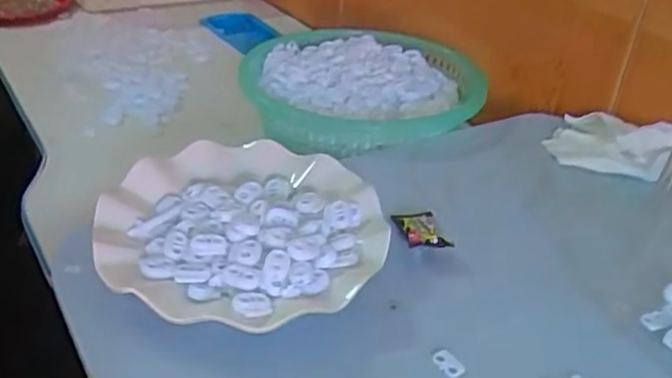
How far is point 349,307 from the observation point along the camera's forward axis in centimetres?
38.8

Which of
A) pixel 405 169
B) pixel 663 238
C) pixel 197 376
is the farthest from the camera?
pixel 405 169

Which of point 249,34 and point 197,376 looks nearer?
point 197,376

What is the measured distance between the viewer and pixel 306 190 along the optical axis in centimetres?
47.8

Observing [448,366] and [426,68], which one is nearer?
[448,366]

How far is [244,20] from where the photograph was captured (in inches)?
42.17

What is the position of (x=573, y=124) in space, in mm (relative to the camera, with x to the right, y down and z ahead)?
(224, -61, 632)

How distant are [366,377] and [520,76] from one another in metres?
0.387

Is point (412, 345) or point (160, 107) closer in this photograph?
point (412, 345)

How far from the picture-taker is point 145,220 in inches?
17.35

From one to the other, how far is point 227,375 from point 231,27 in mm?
825

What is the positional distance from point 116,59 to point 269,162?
48.3 cm

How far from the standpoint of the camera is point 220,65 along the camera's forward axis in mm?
937

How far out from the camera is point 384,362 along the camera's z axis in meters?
0.375

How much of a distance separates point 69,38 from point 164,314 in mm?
699

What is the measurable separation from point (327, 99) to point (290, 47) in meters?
0.109

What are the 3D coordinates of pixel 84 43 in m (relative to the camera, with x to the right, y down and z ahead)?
(-0.346, -0.200, 0.920)

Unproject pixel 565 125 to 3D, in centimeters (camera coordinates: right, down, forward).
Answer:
(21.6, -6.0, 62.9)

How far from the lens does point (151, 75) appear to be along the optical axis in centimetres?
86.3

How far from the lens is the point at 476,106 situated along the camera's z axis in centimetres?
61.2

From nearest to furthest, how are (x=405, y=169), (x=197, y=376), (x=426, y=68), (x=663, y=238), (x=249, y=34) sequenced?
1. (x=197, y=376)
2. (x=663, y=238)
3. (x=405, y=169)
4. (x=426, y=68)
5. (x=249, y=34)

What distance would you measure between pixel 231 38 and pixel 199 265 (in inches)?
30.92

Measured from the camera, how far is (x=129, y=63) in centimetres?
89.5
